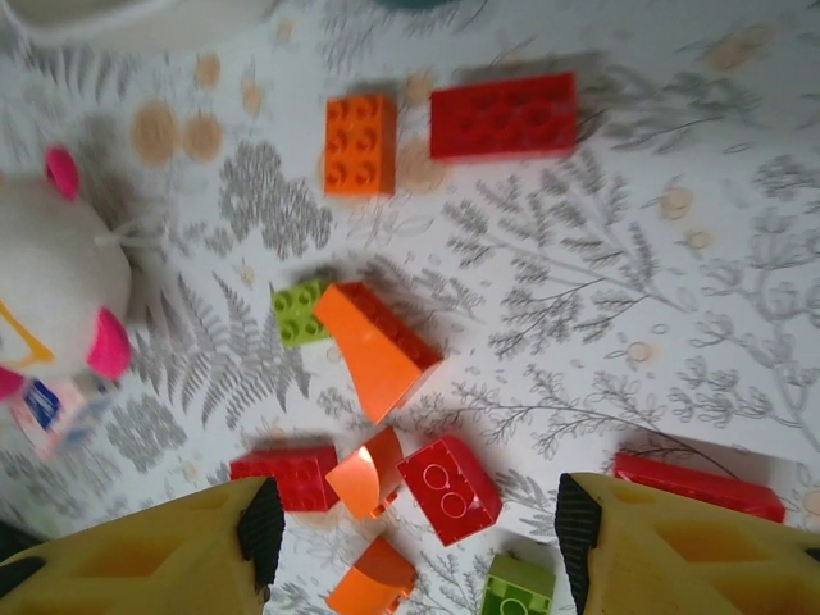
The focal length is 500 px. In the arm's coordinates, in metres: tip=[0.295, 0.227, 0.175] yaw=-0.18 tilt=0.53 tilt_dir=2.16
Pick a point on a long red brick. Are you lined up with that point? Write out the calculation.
Long red brick: pixel (502, 115)
Spot straight below the gripper: (542, 359)
Gap right in the image ≈ -0.013 m
Gap up in the image ≈ 0.110 m
Image right, in the arm's axes = (cos(yaw), sin(yaw)) = (cos(-0.18), sin(-0.18)) = (0.984, -0.179)
Image up, in the arm's axes = (-sin(yaw), cos(yaw)) = (0.179, 0.984)
Move = gap right · image right + gap up · image up = -0.013 · (0.984, -0.179) + 0.110 · (0.179, 0.984) = (0.007, 0.111) m
Target = tip + move = (0.295, 0.227) + (0.007, 0.111) = (0.302, 0.338) m
Length of the move = √(0.007² + 0.111²) = 0.111 m
Lined up (within 0.02 m)? 0.111 ≥ 0.02, so no
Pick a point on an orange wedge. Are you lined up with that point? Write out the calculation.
Orange wedge: pixel (378, 346)
Spot straight below the gripper: (542, 359)
Gap right in the image ≈ -0.072 m
Gap up in the image ≈ 0.008 m
Image right, in the arm's axes = (cos(yaw), sin(yaw)) = (cos(-0.18), sin(-0.18)) = (0.984, -0.179)
Image up, in the arm's axes = (-sin(yaw), cos(yaw)) = (0.179, 0.984)
Move = gap right · image right + gap up · image up = -0.072 · (0.984, -0.179) + 0.008 · (0.179, 0.984) = (-0.069, 0.021) m
Target = tip + move = (0.295, 0.227) + (-0.069, 0.021) = (0.226, 0.248) m
Length of the move = √((-0.069)² + 0.021²) = 0.072 m
Lined up (within 0.02 m)? 0.072 ≥ 0.02, so no
